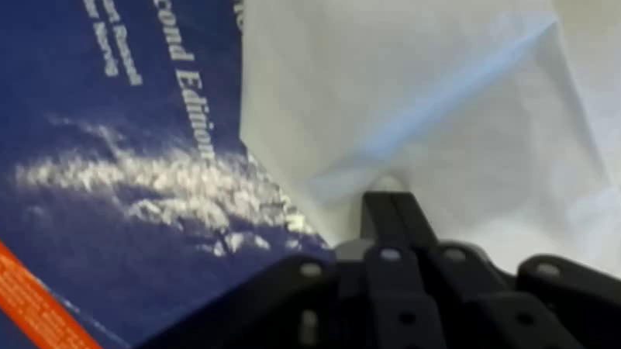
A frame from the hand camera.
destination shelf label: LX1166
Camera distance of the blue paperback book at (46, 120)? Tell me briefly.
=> Approximately 0.187 m.
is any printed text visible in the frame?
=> Yes, there's printed text in view.
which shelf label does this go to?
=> Shelf LX1166
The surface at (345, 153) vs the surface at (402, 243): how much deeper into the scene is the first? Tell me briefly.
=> By about 0.030 m.
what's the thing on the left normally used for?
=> It's a book, so it's for reading and learning.
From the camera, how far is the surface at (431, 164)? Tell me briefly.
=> About 0.162 m from the camera.
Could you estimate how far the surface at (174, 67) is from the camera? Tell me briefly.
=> 0.176 m from the camera.
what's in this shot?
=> A black gripper is at a crumpled white sheet, like paper or tissue, that partly covers a dark blue book with an orange strip on its corner.
